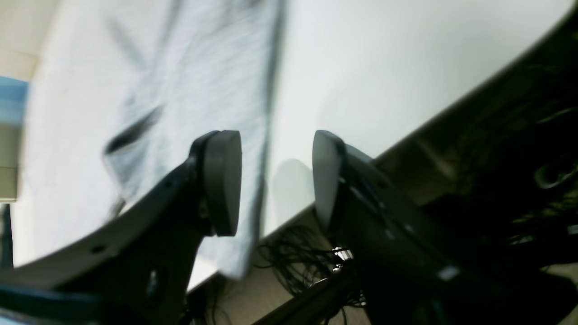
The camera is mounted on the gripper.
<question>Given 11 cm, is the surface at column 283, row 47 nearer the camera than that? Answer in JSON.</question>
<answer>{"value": false}</answer>
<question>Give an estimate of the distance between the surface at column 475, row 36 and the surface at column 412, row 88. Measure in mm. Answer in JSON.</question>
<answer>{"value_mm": 31}</answer>
